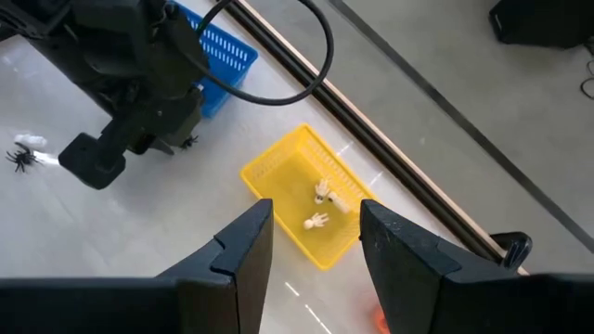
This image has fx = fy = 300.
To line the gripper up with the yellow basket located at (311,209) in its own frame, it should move 0.01 meters to the right and 0.14 meters down.
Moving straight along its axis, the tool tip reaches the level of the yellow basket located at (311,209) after 0.27 meters.
